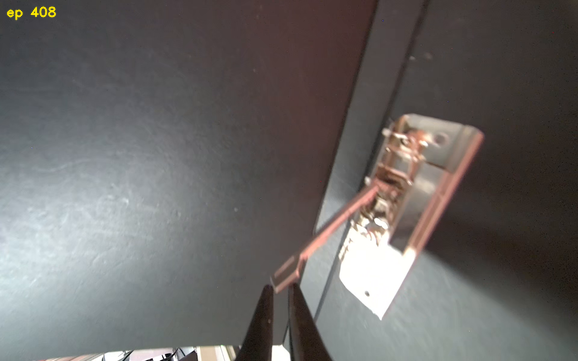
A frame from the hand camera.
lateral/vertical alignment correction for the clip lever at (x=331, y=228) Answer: Right by 0.031 m, then up by 0.013 m.
